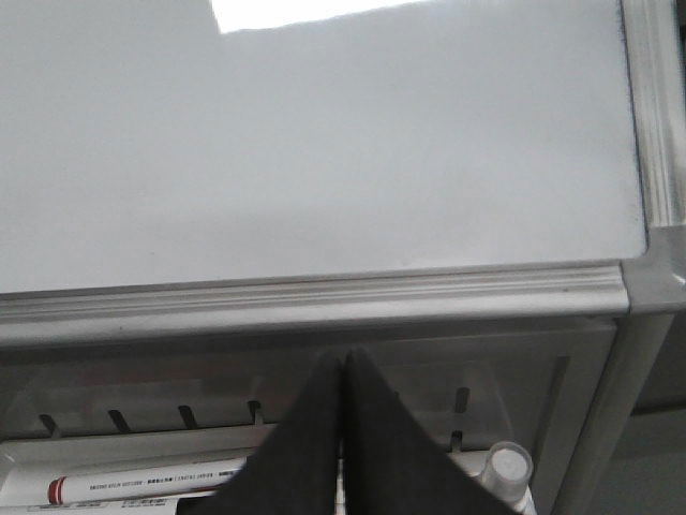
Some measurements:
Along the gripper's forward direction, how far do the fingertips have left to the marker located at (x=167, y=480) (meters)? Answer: 0.133 m more.
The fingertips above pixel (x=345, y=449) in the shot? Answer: Yes.
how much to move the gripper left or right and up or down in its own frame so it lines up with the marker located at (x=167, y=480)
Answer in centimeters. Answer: It's 9.9 cm to the left and 15.4 cm down in the gripper's frame.
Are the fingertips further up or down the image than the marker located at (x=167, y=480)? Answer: The fingertips are further up in the image.
